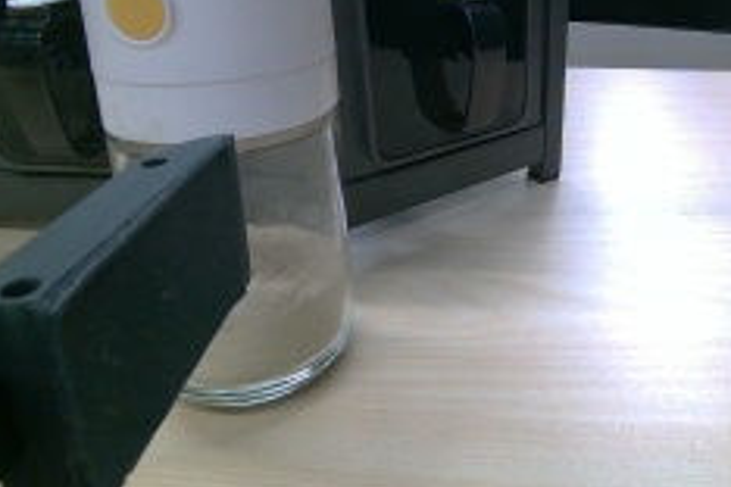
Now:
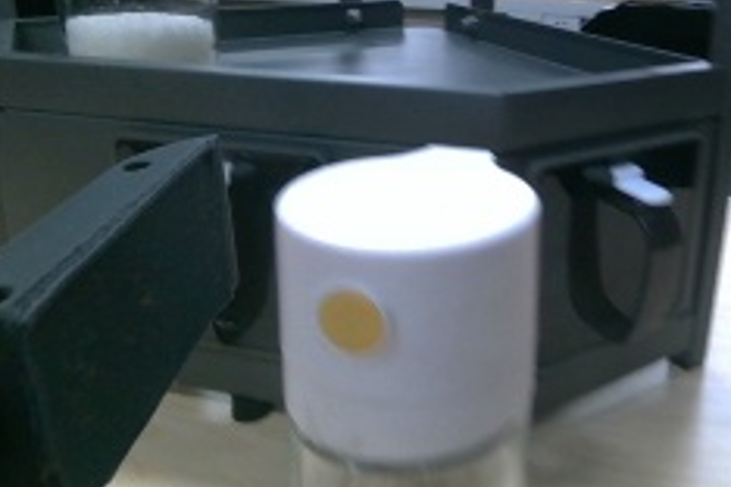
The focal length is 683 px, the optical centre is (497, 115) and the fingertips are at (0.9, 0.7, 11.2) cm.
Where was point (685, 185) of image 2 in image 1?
out of view
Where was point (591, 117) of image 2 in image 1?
out of view
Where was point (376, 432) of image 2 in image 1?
[173, 114]
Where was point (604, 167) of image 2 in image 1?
out of view
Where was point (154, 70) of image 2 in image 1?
out of view
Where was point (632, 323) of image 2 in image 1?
[467, 110]
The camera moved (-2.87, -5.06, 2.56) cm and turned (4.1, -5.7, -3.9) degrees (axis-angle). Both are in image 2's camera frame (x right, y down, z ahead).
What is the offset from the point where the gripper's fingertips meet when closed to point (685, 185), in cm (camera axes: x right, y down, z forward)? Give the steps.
In image 1: out of view, so can't triangulate
Depth: about 23.6 cm
Right of the camera = (x - centre x) * depth / focal length = (685 - 497) * 23.6 / 683 = 6.5 cm
Down from the camera = (y - centre y) * depth / focal length = (185 - 115) * 23.6 / 683 = 2.4 cm
From the fingertips = (right, down, depth) - fingertips = (6.5, 2.4, 23.6) - (0.9, 0.7, 11.2) = (5.6, 1.7, 12.4) cm
If I closed now, would that point be between the fingertips? no
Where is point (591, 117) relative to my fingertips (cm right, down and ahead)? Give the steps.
In image 1: out of view, so can't triangulate
Depth: about 20.9 cm
Right of the camera = (x - centre x) * depth / focal length = (591 - 497) * 20.9 / 683 = 2.9 cm
Down from the camera = (y - centre y) * depth / focal length = (117 - 115) * 20.9 / 683 = 0.1 cm
From the fingertips = (right, down, depth) - fingertips = (2.9, 0.1, 20.9) - (0.9, 0.7, 11.2) = (2.0, -0.6, 9.7) cm
If I closed now, would that point be between the fingertips? no
